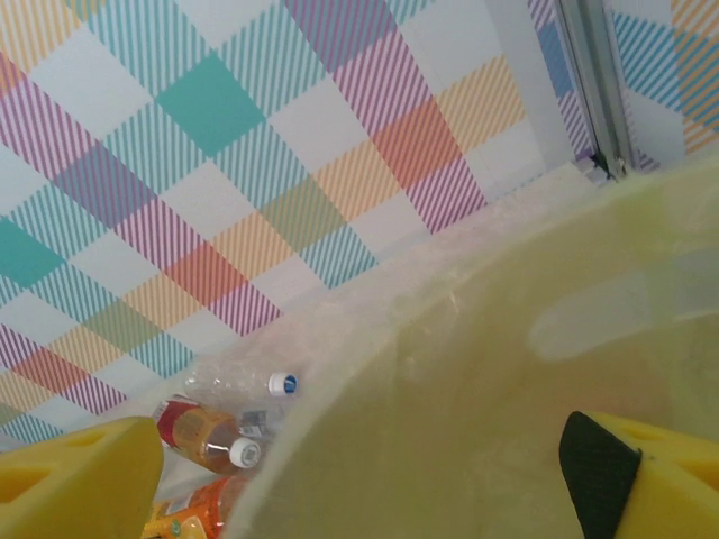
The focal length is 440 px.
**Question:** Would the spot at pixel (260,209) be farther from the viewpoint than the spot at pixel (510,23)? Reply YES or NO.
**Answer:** YES

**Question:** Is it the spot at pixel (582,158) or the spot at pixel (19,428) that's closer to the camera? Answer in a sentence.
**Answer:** Of the spot at pixel (582,158) and the spot at pixel (19,428), the camera is closer to the spot at pixel (582,158).

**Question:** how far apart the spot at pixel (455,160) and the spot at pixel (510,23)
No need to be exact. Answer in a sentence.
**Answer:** The spot at pixel (455,160) and the spot at pixel (510,23) are 0.16m apart.

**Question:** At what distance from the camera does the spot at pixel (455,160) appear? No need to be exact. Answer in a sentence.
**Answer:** The range from the camera to the spot at pixel (455,160) is 0.57m.

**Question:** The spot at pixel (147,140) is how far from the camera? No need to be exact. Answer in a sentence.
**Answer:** The spot at pixel (147,140) lies at roughly 0.51m from the camera.

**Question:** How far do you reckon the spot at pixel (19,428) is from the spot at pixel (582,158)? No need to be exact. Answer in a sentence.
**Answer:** In the real scene, the spot at pixel (19,428) and the spot at pixel (582,158) are separated by 1.06m, point to point.

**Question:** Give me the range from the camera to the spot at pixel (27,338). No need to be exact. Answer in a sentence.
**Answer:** In this image, the depth of the spot at pixel (27,338) is roughly 0.68m.

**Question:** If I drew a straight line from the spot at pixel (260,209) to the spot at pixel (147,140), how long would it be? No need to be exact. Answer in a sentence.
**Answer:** Measured in 3D, the distance from the spot at pixel (260,209) to the spot at pixel (147,140) is 0.15m.

